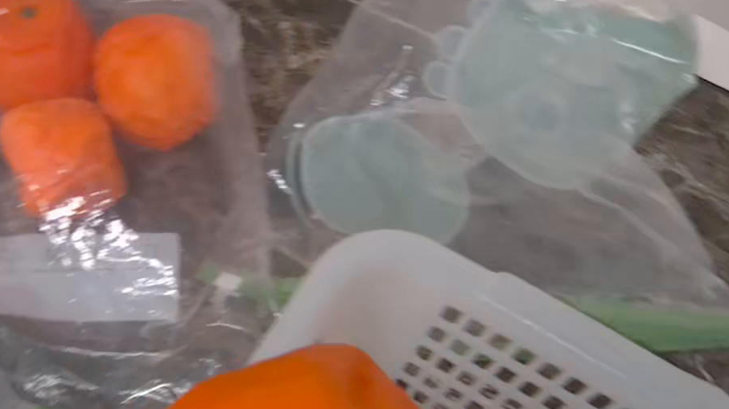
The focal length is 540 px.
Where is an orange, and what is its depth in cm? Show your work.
Position in the image: (155, 73)
Endpoints: (96, 87), (214, 77)
Apparent span = √((214 - 96)² + (87 - 77)²) = 118 px
Actual span ≈ 6.7 cm
Distance = focal length × actual span / apparent span = 540 × 6.7 / 118 = 30.7 cm
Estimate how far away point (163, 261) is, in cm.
31.6
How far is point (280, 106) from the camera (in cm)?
38.1
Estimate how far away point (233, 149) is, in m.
0.360
